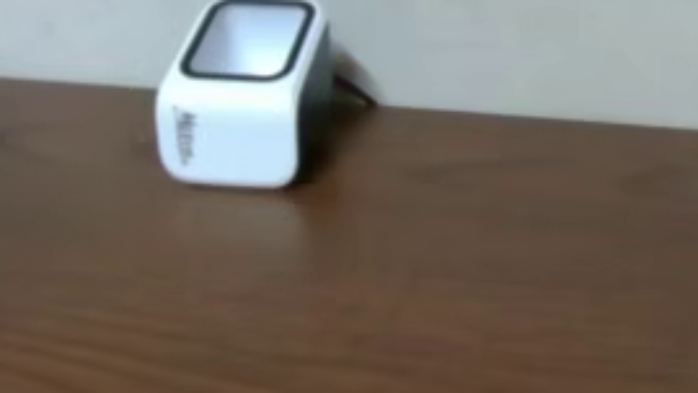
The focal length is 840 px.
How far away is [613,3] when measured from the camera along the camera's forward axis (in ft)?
1.845

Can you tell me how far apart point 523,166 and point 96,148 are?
0.291 m

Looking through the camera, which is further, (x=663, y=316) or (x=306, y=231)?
(x=306, y=231)

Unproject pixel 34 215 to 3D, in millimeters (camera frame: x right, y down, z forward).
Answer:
(-181, 12, 532)

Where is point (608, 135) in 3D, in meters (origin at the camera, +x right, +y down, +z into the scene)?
(0.186, -0.044, 0.581)

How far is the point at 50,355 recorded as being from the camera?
0.410m

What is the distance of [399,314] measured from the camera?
1.361 feet

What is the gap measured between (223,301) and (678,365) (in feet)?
0.738

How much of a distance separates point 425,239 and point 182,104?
0.554ft

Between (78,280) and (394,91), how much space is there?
27.9 cm

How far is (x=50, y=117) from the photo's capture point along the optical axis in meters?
0.668

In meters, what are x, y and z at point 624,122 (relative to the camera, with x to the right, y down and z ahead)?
(0.203, -0.055, 0.596)

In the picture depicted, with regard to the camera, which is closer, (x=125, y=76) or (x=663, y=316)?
(x=663, y=316)

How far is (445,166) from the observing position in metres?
0.555

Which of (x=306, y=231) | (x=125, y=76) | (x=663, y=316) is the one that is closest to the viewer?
(x=663, y=316)

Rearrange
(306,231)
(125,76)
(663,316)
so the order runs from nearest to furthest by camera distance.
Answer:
(663,316) < (306,231) < (125,76)

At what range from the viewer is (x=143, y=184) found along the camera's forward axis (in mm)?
558

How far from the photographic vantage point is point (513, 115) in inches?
24.50

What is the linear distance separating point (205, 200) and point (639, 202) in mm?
266

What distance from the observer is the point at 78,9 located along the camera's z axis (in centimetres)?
69.7

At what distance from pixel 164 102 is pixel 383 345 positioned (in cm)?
22.3

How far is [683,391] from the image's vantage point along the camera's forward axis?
34.6cm
